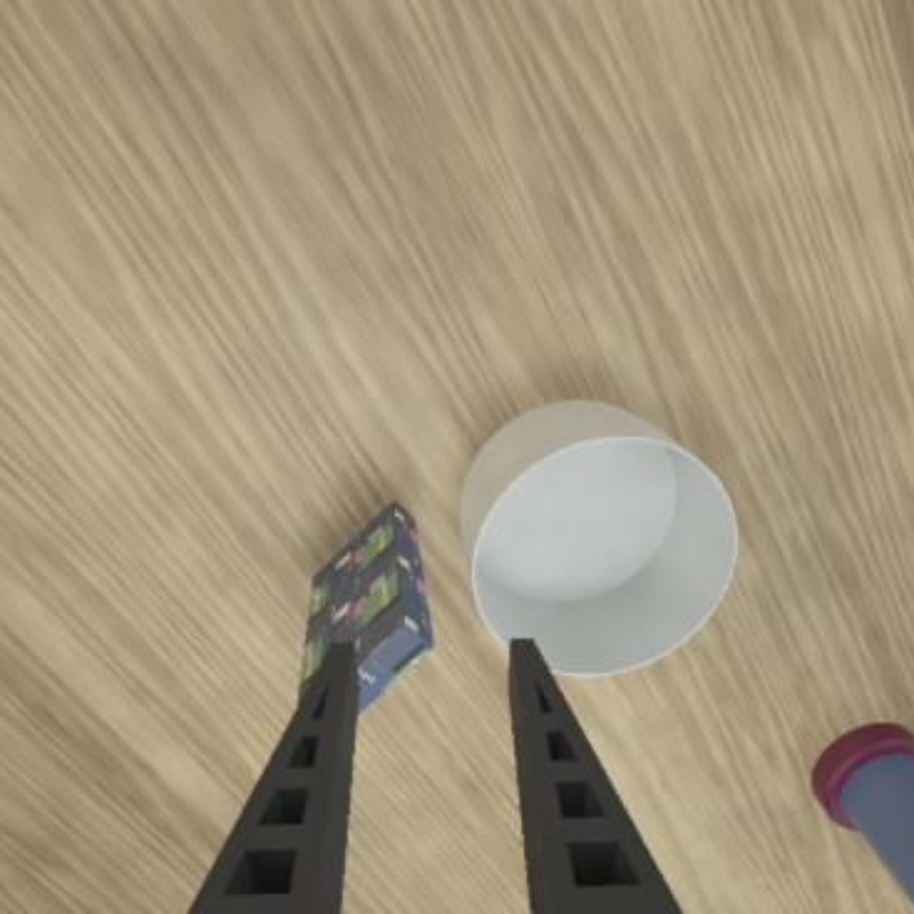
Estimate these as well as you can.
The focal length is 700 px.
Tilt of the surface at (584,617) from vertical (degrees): 4
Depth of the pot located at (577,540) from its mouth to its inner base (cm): 7
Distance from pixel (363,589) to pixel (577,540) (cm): 15
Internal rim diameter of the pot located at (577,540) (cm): 14
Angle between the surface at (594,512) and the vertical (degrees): 90
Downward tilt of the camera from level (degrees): 67
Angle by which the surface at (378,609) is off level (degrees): 90
